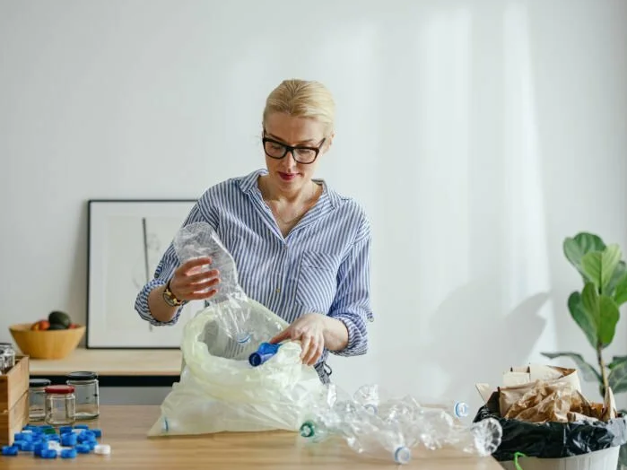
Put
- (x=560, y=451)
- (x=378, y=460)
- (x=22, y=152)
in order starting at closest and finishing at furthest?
(x=378, y=460) → (x=560, y=451) → (x=22, y=152)

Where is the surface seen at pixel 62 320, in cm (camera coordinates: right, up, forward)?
(-103, -35, 381)

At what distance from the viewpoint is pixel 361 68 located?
162 inches

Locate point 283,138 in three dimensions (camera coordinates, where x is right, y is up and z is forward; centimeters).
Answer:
(-7, 24, 232)

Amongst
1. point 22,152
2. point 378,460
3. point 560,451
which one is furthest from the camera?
point 22,152

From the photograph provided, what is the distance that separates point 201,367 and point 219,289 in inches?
10.2

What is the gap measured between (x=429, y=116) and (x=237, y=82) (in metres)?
0.86

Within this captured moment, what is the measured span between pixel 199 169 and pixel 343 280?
5.67ft

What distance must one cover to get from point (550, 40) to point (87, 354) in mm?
2441

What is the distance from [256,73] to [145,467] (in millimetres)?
2516

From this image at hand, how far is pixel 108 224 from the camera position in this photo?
407cm

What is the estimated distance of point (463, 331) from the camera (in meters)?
4.16

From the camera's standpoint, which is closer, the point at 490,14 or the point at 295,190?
the point at 295,190

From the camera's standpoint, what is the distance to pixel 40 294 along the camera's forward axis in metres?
4.10

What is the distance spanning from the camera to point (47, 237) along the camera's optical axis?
13.4 ft

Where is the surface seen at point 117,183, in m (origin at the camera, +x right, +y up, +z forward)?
(-0.87, 0.23, 4.08)

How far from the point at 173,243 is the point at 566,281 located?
2332 mm

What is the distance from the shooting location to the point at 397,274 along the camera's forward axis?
4.15m

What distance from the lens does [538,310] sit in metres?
4.17

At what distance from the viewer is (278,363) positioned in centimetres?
209

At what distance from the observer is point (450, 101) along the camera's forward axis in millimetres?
4139

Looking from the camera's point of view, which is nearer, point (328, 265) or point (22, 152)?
point (328, 265)
